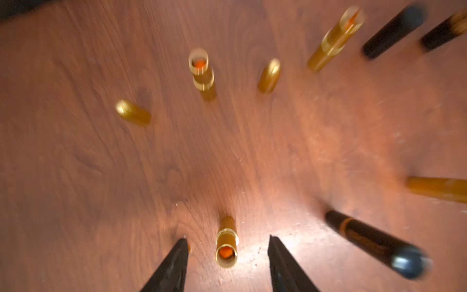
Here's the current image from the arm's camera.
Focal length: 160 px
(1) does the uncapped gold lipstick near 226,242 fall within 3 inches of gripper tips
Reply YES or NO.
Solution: YES
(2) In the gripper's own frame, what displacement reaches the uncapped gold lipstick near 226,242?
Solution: left: 0.1 inches / down: 1.1 inches / forward: 0.8 inches
